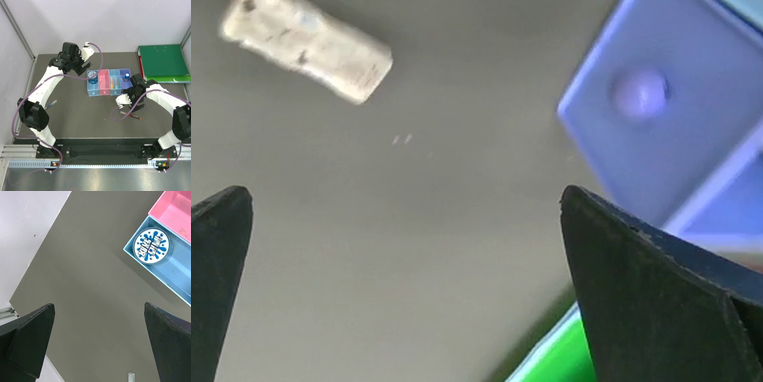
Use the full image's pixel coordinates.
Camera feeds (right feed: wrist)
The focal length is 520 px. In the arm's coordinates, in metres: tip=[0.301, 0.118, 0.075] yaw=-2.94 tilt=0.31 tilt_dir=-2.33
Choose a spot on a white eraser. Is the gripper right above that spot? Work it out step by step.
White eraser: pixel (305, 57)
Spot straight below the gripper: (369, 100)
Gap right in the picture ≈ -0.020 m
Gap up in the picture ≈ 0.020 m
Picture right, in the arm's axes = (cos(yaw), sin(yaw)) = (cos(-2.94), sin(-2.94)) = (-0.980, -0.200)
Picture up, in the arm's axes = (-sin(yaw), cos(yaw)) = (0.200, -0.980)
Move = gap right · picture right + gap up · picture up = -0.020 · (-0.980, -0.200) + 0.020 · (0.200, -0.980) = (0.024, -0.016) m
Target = tip + move = (0.301, 0.118) + (0.024, -0.016) = (0.325, 0.102) m
Distance to move = √(0.024² + (-0.016)²) = 0.029 m
Lined up (within 0.02 m)? 0.029 ≥ 0.02, so no
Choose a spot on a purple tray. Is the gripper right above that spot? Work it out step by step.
Purple tray: pixel (698, 101)
Spot straight below the gripper: (369, 100)
Gap right in the picture ≈ 0.095 m
Gap up in the picture ≈ 0.015 m
Picture right, in the arm's axes = (cos(yaw), sin(yaw)) = (cos(-2.94), sin(-2.94)) = (-0.980, -0.200)
Picture up, in the arm's axes = (-sin(yaw), cos(yaw)) = (0.200, -0.980)
Move = gap right · picture right + gap up · picture up = 0.095 · (-0.980, -0.200) + 0.015 · (0.200, -0.980) = (-0.090, -0.034) m
Target = tip + move = (0.301, 0.118) + (-0.090, -0.034) = (0.211, 0.084) m
Distance to move = √((-0.090)² + (-0.034)²) = 0.096 m
Lined up (within 0.02 m)? 0.096 ≥ 0.02, so no
